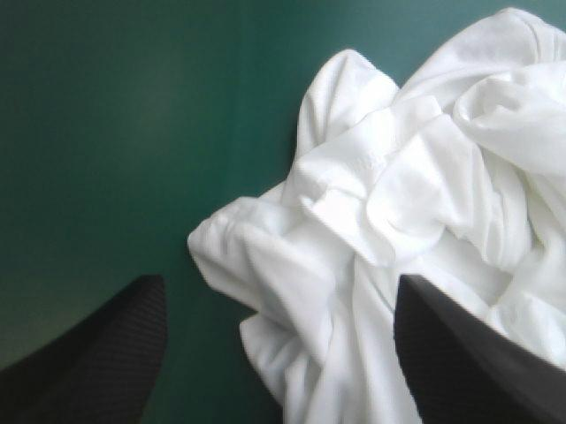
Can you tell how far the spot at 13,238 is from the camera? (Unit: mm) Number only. 218
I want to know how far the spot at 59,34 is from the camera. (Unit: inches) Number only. 10.5
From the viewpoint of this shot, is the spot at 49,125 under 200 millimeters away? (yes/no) No.
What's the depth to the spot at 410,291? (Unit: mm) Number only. 106
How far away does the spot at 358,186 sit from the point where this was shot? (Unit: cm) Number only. 19.9
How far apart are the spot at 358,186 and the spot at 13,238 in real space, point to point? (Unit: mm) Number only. 170
